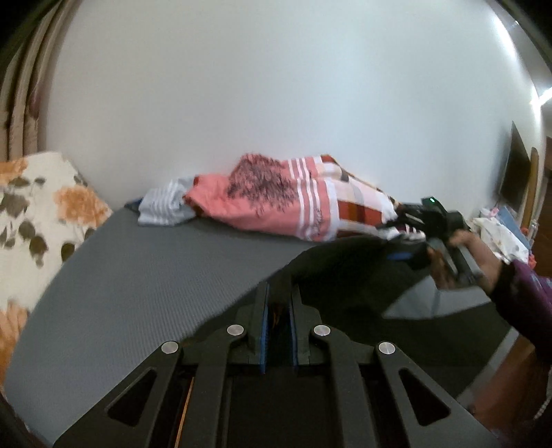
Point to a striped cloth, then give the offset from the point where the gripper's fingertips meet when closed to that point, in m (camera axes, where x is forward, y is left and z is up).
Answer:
(166, 207), offset (0.321, 0.261, 0.096)

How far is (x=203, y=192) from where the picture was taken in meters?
0.474

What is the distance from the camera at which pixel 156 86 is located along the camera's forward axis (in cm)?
41.7

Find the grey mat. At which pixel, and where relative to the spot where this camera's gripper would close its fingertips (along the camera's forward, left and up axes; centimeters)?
[138, 276], offset (16.9, 23.3, -3.7)

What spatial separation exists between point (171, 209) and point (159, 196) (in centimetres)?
5.7

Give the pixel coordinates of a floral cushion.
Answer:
[35,214]

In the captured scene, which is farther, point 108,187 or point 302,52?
point 108,187

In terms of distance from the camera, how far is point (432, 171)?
724mm

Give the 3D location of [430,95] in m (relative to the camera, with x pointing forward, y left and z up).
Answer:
(0.552, -0.611, 0.550)

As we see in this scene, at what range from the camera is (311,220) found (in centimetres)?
49.1

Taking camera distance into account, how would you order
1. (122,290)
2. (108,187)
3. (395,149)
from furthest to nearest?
(395,149) > (108,187) > (122,290)

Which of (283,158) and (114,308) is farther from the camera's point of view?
(283,158)

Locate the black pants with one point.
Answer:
(345, 276)

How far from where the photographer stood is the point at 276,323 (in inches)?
3.84

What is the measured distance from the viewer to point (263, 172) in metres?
0.508

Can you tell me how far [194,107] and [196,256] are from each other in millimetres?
408

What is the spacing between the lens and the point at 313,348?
0.227 feet

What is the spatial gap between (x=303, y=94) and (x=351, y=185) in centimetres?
29.7

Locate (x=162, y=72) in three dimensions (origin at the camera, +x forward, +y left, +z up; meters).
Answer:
(0.399, 0.319, 0.447)

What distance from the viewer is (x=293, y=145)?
592 millimetres

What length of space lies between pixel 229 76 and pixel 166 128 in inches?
9.00
